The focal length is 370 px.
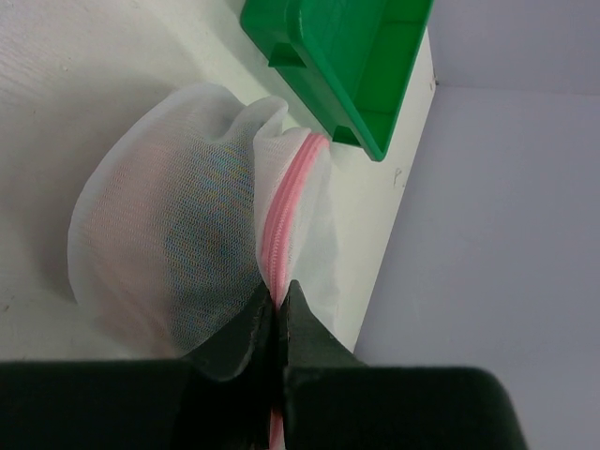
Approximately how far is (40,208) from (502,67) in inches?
33.91

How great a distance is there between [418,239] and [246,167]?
2.405 feet

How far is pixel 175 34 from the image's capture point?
225 mm

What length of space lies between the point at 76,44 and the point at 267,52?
149mm

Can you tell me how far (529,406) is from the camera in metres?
0.68

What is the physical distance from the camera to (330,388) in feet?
0.11

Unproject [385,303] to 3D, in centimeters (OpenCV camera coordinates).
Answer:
(18.0, 17.0, 82.4)

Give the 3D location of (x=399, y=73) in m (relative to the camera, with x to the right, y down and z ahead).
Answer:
(0.116, -0.191, 0.450)

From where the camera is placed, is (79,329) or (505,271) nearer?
(79,329)

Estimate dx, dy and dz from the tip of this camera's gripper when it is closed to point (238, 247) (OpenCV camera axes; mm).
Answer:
(-20, -16, 3)

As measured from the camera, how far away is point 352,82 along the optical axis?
1.473 feet

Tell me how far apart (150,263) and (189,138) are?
0.06 metres

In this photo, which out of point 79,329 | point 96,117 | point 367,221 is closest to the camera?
point 96,117

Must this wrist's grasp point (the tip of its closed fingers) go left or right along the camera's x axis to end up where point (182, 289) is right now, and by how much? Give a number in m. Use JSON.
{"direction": "left", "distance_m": 0.043}

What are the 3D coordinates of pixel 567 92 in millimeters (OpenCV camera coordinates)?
(560, -290, 774)

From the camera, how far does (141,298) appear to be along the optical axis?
0.15 meters

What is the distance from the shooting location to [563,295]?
0.70 m

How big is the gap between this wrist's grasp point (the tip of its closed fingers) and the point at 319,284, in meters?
0.05

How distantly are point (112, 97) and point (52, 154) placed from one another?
4.5 centimetres

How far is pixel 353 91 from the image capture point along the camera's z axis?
0.46m

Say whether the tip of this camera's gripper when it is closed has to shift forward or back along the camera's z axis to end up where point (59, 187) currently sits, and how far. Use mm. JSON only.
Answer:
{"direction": "forward", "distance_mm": 39}

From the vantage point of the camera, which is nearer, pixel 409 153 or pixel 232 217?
pixel 232 217

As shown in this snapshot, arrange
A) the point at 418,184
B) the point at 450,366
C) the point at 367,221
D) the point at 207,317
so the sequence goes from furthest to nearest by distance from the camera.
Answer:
the point at 418,184
the point at 450,366
the point at 367,221
the point at 207,317

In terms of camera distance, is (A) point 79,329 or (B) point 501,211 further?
(B) point 501,211

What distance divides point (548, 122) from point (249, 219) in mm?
867

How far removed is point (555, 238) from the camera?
28.71 inches

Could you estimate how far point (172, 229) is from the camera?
15.3 centimetres
